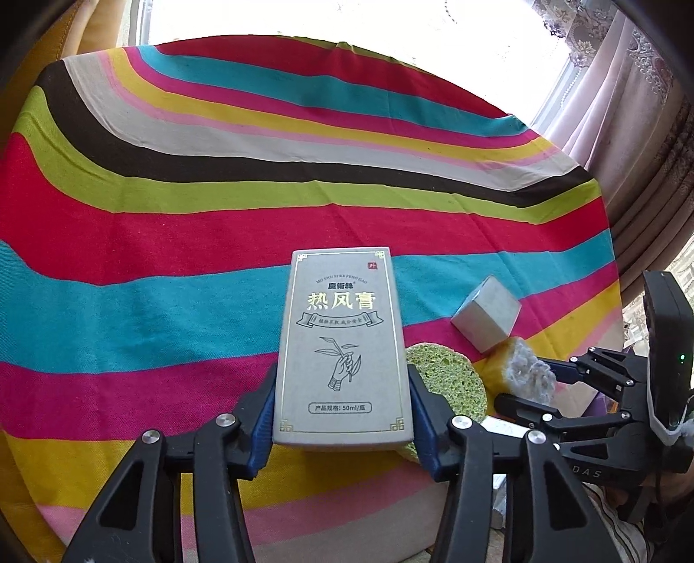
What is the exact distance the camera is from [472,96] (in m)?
0.426

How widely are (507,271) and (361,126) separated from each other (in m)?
0.321

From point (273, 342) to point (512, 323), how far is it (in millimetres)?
169

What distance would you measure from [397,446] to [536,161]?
0.636m

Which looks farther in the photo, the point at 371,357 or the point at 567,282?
the point at 567,282

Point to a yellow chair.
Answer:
(25, 86)

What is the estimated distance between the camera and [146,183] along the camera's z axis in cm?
17.8

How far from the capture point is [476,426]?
0.070m

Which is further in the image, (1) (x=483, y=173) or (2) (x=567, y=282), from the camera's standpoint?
(1) (x=483, y=173)

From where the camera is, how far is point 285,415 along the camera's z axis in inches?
3.33

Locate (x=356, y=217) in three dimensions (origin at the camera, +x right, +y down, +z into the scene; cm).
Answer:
(1.3, -7.5, 23.7)

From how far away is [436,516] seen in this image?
116mm

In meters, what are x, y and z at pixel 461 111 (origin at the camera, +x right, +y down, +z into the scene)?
(0.262, -0.415, 0.438)

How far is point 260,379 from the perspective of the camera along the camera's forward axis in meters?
0.141

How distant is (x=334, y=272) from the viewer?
12.2 cm

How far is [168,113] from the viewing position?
20.7 centimetres

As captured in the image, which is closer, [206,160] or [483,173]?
[206,160]

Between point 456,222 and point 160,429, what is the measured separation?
333 millimetres
